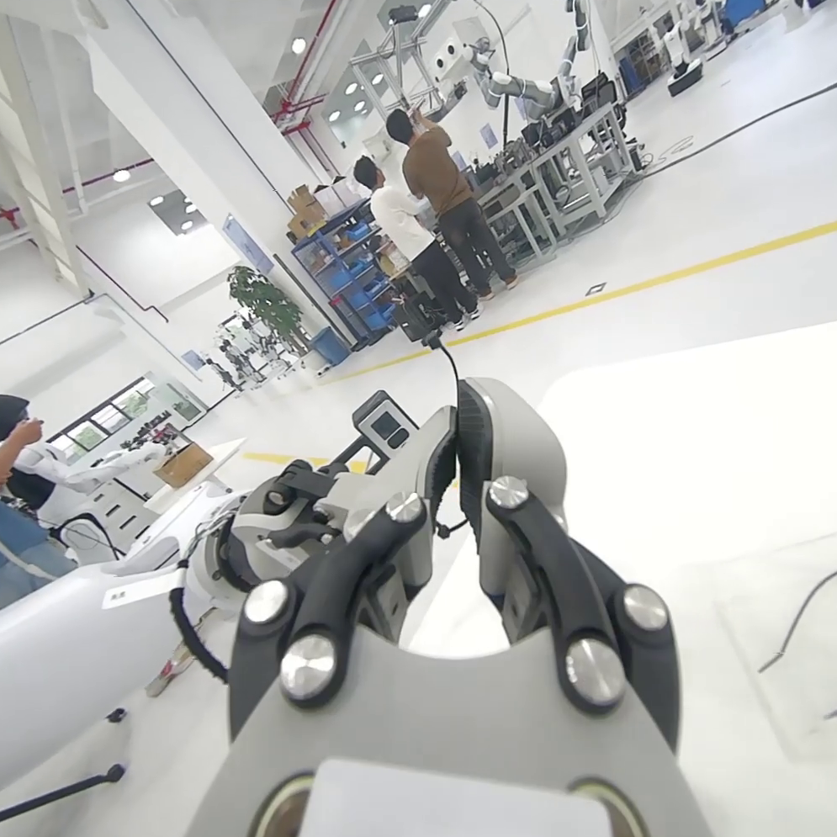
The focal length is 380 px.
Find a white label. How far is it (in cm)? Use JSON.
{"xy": [373, 818], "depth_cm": 4.5}
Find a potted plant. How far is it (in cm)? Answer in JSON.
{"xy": [249, 288], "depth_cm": 519.5}
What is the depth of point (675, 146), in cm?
384.1
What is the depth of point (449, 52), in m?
3.379
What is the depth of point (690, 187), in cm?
293.2
